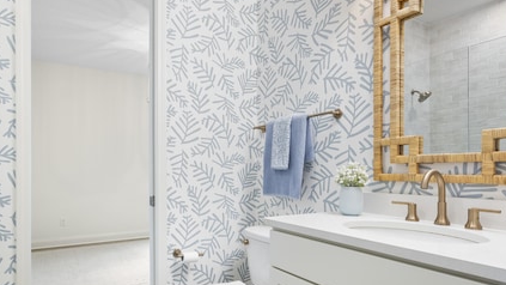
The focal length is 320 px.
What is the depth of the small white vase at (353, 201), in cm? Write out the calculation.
Endpoints: (351, 186), (351, 216)
Real size ≈ 12.8 cm
Apparent size = 216 - 186 = 30 px
Depth = focal length · real size / apparent size = 320 · 12.8 / 30 = 136.5 cm
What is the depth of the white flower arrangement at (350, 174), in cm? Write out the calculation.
Endpoints: (335, 175), (369, 175)
Real size ≈ 14.8 cm
Apparent size = 369 - 335 = 34 px
Depth = focal length · real size / apparent size = 320 · 14.8 / 34 = 139.3 cm
